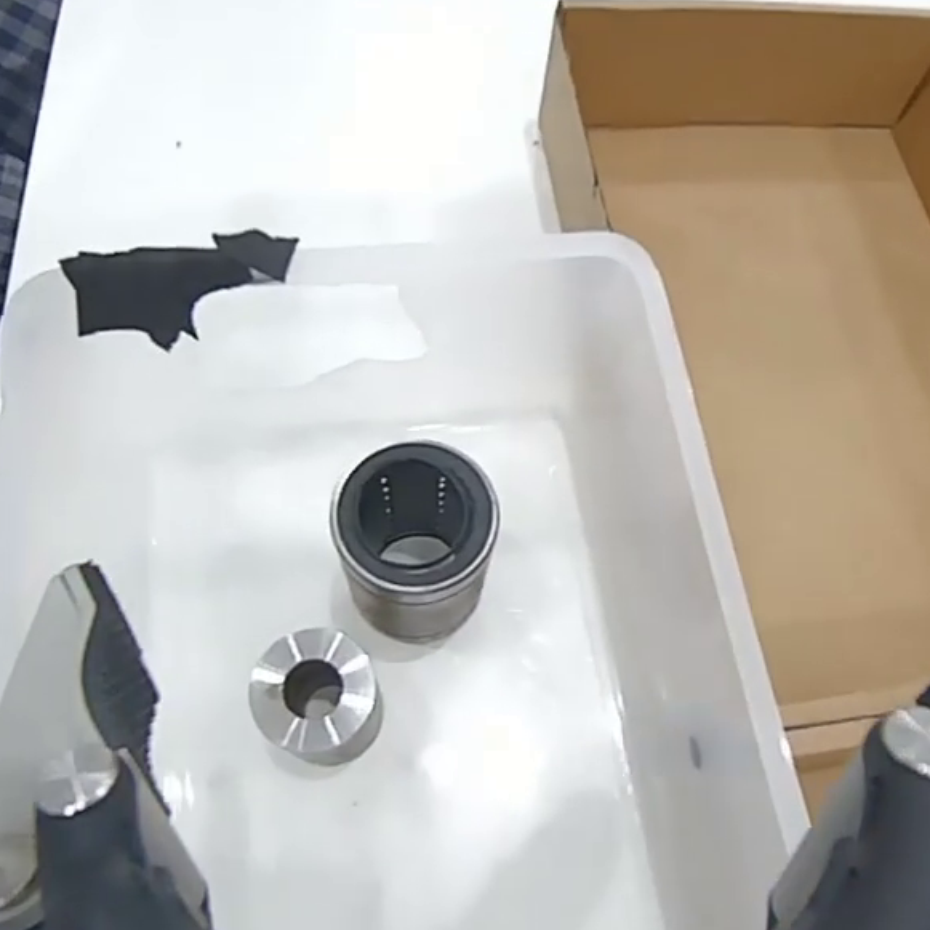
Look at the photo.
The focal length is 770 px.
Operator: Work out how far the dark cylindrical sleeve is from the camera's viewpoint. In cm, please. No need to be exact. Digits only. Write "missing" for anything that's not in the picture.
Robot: 26
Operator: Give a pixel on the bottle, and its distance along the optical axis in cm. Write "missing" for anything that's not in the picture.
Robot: missing
